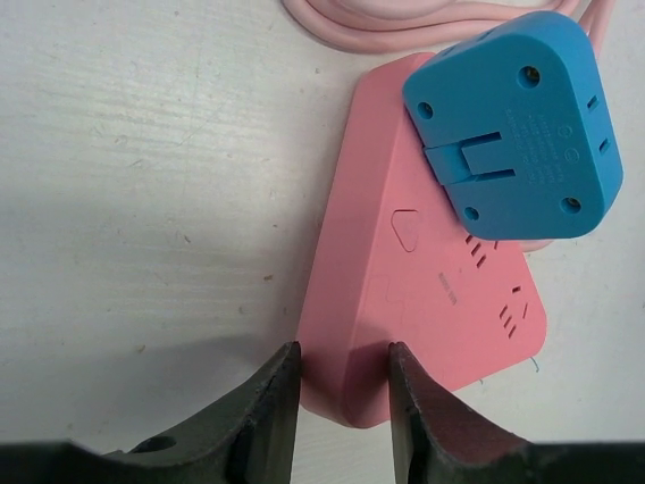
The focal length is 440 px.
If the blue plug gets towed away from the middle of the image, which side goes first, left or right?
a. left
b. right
b.
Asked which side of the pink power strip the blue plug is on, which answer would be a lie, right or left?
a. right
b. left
b.
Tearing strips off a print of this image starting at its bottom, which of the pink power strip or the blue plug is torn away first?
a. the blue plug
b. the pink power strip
b.
